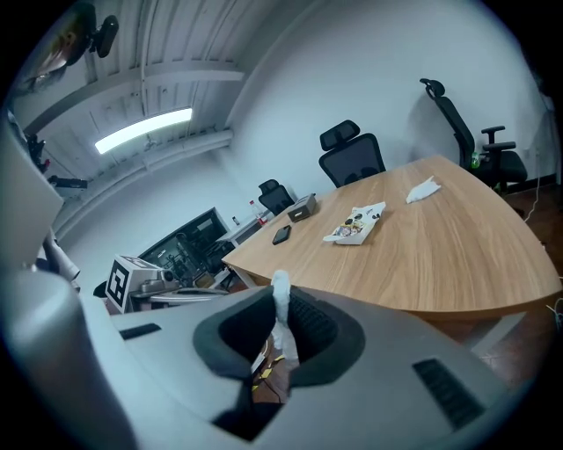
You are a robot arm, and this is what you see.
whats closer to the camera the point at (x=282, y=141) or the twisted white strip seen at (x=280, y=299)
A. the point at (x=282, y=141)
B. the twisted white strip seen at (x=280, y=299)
B. the twisted white strip seen at (x=280, y=299)
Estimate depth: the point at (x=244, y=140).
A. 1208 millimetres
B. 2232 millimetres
B. 2232 millimetres
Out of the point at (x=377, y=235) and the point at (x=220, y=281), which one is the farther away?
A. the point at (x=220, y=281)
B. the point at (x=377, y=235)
A. the point at (x=220, y=281)
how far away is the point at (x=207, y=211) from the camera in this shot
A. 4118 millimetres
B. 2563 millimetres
B. 2563 millimetres
